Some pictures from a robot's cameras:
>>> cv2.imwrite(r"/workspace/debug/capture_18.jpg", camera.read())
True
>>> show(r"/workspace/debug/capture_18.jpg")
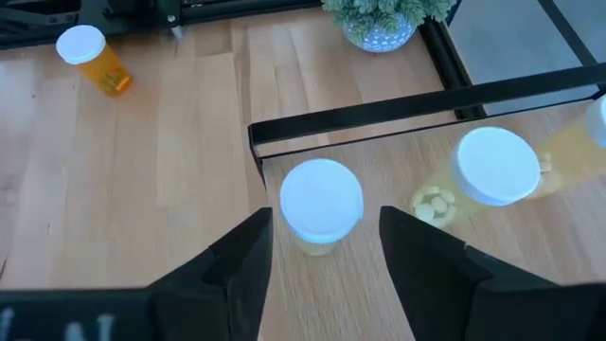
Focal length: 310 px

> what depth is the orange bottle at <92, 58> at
Its depth is about 31.3 centimeters.
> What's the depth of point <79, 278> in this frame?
I'd estimate 28.4 centimeters.
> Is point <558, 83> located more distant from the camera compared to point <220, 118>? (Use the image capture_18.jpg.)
Nope
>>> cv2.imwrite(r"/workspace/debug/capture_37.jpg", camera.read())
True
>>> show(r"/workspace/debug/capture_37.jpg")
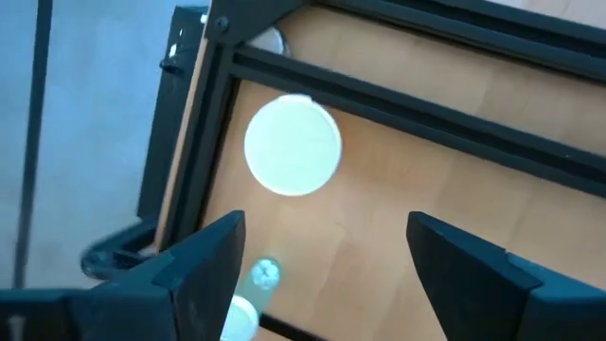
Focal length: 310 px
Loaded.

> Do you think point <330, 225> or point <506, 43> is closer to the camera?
Point <506, 43>, it seems.
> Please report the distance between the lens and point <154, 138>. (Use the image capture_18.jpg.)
34.1 centimeters, roughly.
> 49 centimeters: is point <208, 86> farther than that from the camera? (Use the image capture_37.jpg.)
Nope
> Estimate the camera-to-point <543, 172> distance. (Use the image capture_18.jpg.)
Close to 13.9 centimeters.
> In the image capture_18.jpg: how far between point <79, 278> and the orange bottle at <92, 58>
roughly 22.1 centimeters
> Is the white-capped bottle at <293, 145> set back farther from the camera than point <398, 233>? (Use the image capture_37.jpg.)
Nope
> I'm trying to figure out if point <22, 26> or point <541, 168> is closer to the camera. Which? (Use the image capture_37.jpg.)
Closer: point <541, 168>
